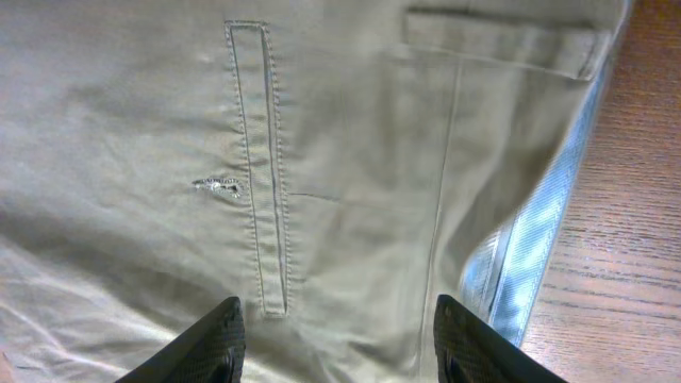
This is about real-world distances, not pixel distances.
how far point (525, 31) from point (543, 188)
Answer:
75 mm
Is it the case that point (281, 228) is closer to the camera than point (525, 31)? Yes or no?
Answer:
No
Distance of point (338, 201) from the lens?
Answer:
183 mm
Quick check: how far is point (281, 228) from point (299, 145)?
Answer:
48 mm
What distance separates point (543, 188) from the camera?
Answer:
171 mm
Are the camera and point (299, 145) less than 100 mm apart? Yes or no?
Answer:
No
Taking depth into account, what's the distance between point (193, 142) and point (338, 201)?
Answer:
81 mm
